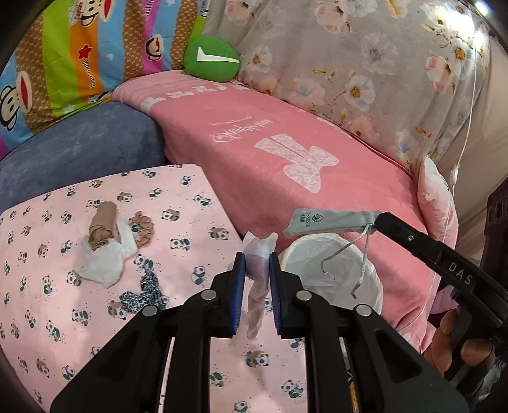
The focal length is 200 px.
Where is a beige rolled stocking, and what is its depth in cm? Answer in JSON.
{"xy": [103, 225], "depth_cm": 24.9}
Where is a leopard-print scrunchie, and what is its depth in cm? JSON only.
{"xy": [143, 295], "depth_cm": 22.5}
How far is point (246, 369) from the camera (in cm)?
20.6
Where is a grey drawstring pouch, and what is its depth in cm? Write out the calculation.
Position in the image: (330, 220)
Opposite edges: (332, 210), (333, 233)
Size in the image = √((333 − 332)² + (233 − 210)²) = 23 px
Physical size ≈ 2.1 cm
Distance from the camera = focal length × physical size / size in the image = 200 × 2.1 / 23 = 18.3 cm
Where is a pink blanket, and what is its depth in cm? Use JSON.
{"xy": [285, 133], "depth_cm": 63.7}
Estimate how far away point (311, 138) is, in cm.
67.6
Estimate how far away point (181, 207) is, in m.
0.368
